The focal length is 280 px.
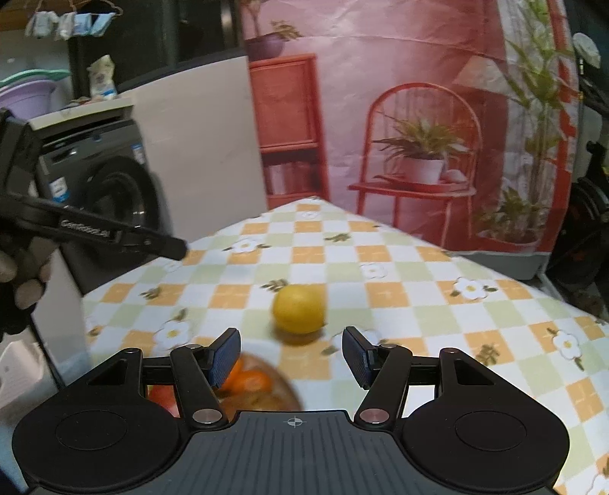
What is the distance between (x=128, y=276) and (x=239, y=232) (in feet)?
0.80

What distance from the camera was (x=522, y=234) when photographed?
0.85 metres

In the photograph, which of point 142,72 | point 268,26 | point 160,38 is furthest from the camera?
point 142,72

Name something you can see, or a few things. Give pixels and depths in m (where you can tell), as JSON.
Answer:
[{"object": "washing machine", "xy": [103, 190], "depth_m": 0.966}, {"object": "red apple", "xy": [164, 398]}, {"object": "fruit bowl", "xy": [284, 383], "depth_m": 0.244}]

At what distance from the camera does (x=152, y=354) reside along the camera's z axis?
314 millimetres

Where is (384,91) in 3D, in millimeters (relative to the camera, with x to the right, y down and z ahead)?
(275, -521, 697)

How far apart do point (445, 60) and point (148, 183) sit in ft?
4.20

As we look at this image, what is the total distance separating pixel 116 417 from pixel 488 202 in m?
1.11

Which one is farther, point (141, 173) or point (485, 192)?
point (141, 173)

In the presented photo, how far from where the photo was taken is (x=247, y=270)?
454mm

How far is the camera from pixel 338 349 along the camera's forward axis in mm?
303

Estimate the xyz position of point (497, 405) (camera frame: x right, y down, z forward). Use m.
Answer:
(0.050, 0.034, 0.049)

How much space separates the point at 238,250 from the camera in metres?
0.51

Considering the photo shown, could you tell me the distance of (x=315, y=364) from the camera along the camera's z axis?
28.9 cm

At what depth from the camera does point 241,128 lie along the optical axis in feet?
3.58

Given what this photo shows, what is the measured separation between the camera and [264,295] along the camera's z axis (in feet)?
1.31

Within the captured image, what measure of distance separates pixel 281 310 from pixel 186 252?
12.8 centimetres

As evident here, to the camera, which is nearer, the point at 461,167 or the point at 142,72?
the point at 461,167
